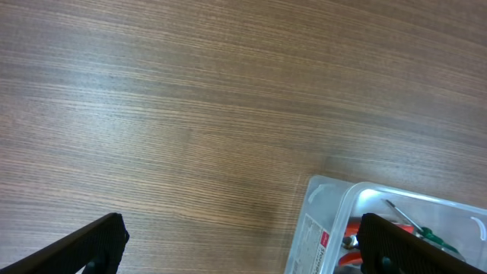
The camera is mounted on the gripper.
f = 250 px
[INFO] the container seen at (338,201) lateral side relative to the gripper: right
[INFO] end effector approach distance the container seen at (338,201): 92 millimetres
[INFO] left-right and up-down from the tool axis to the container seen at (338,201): right: 81 millimetres / down: 67 millimetres
